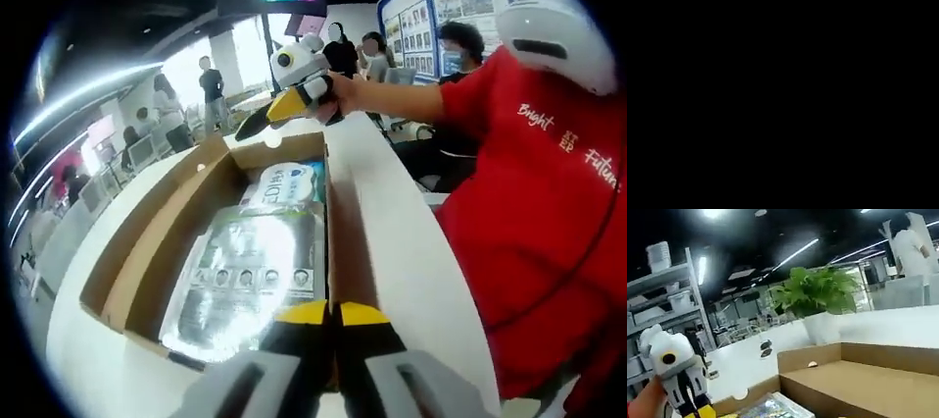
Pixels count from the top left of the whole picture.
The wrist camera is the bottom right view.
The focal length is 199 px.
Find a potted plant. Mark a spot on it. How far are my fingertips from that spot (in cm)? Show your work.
Where the fingertips would meet: pixel (797, 411), depth ≈ 12.8 cm
Potted plant: pixel (817, 294), depth ≈ 73.0 cm
Ahead = object depth - fingertip depth = 73.0 - 12.8 = 60.2 cm
Right of the fingertips ≈ 12.6 cm
Down from the fingertips ≈ -18.9 cm
Distance = √(ahead² + right² + down²) = √(60.2² + 12.6² + (-18.9)²) = 64.3 cm
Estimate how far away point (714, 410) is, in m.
0.263
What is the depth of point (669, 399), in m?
0.260
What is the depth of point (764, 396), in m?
0.315
